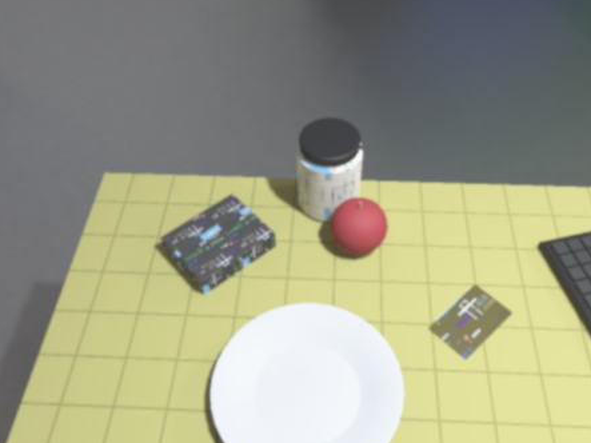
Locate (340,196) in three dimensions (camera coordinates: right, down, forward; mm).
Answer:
(55, -30, 714)

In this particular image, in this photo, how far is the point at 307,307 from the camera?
650mm

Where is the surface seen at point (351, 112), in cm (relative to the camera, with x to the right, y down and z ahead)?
(18.1, -34.8, 190.8)

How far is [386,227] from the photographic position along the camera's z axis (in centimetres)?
69.2

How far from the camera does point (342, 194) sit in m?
0.711

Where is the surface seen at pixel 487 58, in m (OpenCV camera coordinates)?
(0.673, -0.571, 2.071)

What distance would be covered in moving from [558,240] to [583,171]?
115.0 cm

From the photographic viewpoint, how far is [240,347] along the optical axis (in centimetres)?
62.6

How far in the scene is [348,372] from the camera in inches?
24.27

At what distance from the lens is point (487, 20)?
2.216 meters

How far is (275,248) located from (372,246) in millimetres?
123

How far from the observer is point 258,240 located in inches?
27.67

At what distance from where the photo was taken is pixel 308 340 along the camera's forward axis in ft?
2.102

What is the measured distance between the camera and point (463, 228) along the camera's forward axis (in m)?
0.740
